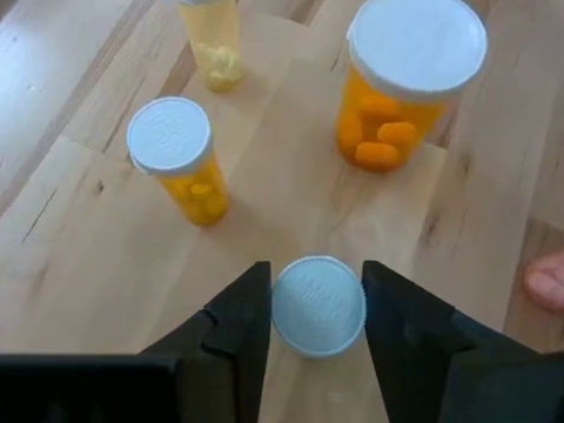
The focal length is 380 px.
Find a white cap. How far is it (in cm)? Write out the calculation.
Pixel: (417, 39)
Endpoints: (350, 50), (485, 50)
Apparent size = 485 - 350 = 135 px
Real size ≈ 4.5 cm
Depth = focal length × real size / apparent size = 380 × 4.5 / 135 = 12.7 cm
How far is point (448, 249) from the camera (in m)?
0.177
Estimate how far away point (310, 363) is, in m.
0.159
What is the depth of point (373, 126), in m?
0.154
